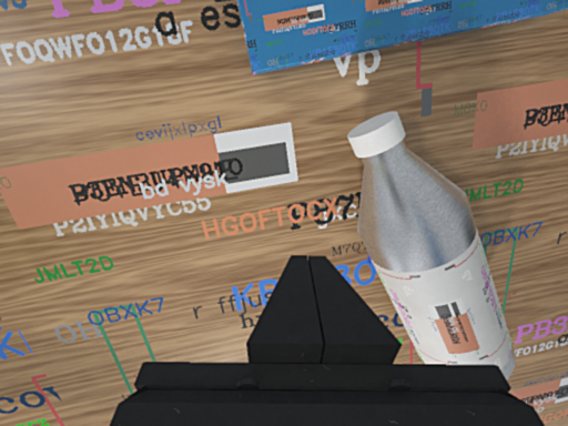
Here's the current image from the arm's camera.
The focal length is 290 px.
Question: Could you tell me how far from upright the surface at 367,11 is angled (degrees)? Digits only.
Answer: 90

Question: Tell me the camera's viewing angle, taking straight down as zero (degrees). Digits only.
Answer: 22

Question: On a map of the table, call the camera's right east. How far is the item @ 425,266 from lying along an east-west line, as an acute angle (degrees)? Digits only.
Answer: 61

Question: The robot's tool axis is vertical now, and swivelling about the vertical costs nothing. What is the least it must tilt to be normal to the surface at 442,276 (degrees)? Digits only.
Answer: 13

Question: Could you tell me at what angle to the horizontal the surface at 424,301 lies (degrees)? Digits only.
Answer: 38

